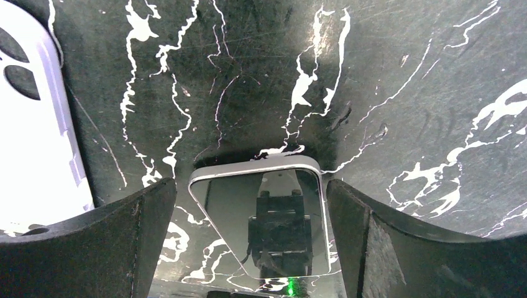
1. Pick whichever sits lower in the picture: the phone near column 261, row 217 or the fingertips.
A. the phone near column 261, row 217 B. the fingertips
A. the phone near column 261, row 217
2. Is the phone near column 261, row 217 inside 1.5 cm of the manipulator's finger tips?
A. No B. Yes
A. No
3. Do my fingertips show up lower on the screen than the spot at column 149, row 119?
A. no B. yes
B. yes
